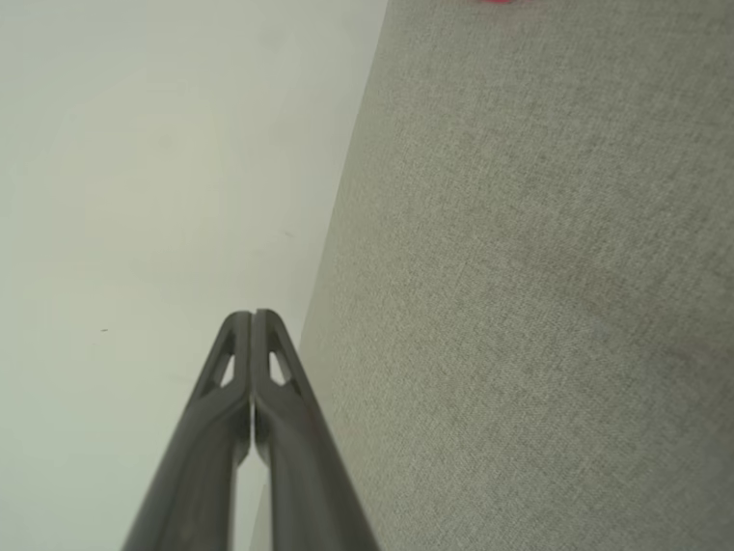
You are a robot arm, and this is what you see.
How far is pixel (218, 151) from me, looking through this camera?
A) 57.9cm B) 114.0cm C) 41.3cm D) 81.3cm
A
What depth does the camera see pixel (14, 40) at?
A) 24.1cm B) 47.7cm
B
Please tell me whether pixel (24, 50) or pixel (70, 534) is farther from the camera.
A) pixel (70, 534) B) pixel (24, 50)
A
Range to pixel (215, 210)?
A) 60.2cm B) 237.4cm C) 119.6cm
A
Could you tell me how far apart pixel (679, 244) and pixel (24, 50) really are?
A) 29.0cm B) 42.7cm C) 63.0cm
C
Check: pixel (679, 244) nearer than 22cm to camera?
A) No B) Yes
B
